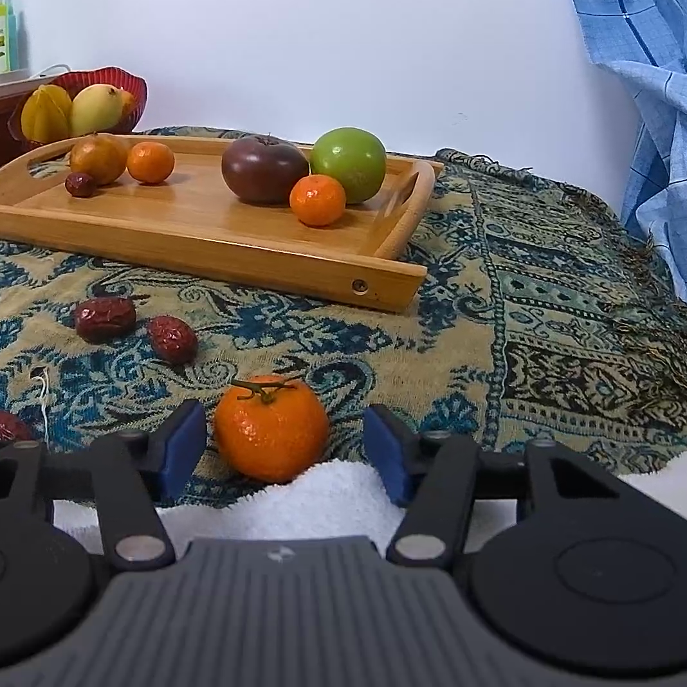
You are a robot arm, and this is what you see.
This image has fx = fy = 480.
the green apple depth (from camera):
13 inches
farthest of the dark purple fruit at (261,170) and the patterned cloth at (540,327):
the dark purple fruit
